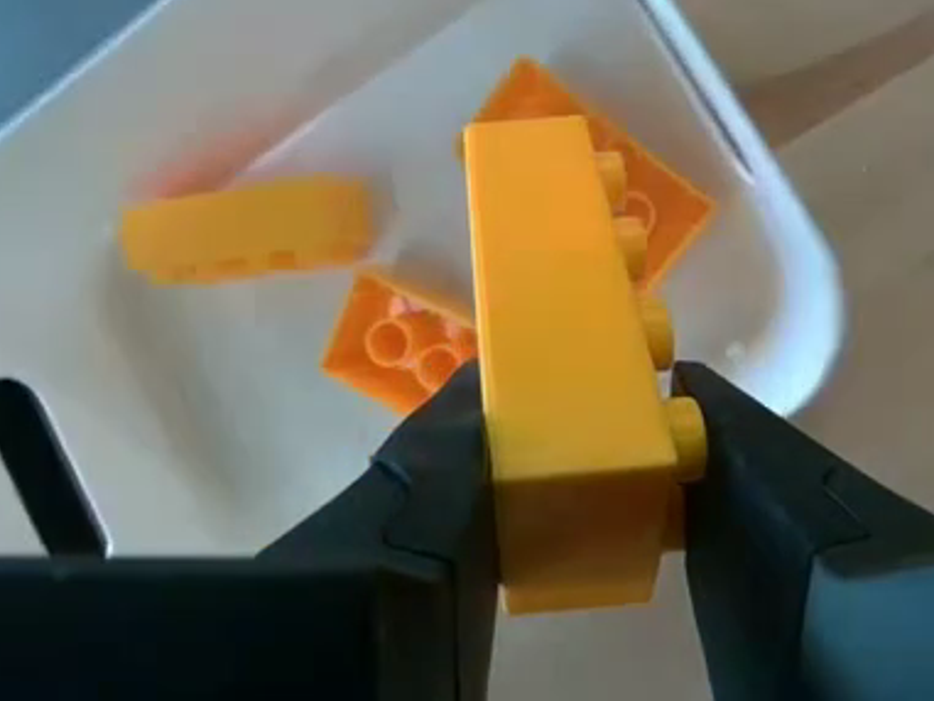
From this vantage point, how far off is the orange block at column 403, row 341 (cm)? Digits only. 22.2
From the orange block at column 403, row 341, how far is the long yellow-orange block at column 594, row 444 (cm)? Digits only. 14.5
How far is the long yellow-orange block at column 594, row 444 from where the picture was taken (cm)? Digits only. 8.3
